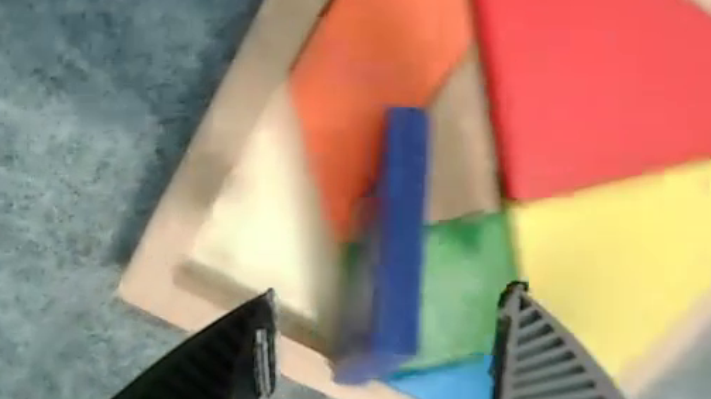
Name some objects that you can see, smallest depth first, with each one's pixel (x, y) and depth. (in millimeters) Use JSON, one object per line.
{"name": "blue puzzle piece", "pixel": [378, 330], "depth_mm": 111}
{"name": "green puzzle piece", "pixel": [469, 261], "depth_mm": 139}

